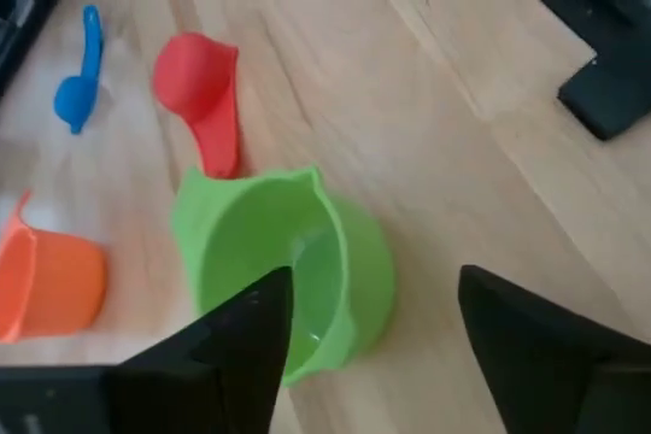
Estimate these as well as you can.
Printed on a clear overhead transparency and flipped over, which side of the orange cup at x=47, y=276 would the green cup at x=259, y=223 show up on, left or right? Left.
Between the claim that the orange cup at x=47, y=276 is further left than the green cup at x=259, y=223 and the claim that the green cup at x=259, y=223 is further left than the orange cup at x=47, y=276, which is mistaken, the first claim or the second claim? The second claim.
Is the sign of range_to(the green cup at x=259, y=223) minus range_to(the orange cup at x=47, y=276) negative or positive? Negative.
